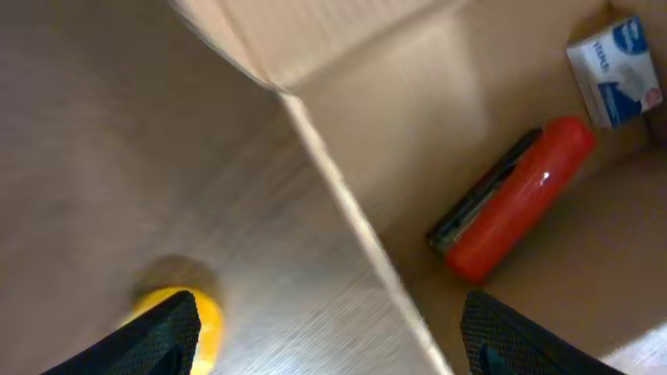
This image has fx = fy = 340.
Input: What's the left-right separation from the fingertips to the box at (610,57)?
1) 150 millimetres to the right 2) 150 millimetres to the left
Output: 1
Input: Give the up/down error between the gripper's forward axis and the box at (610,57), measured in the wrist camera view.
1) 56 millimetres down 2) 56 millimetres up
Output: 2
Input: How far must the jaws travel forward to reach the level of the box at (610,57)?
1) 124 millimetres 2) 68 millimetres 3) 38 millimetres
Output: 1
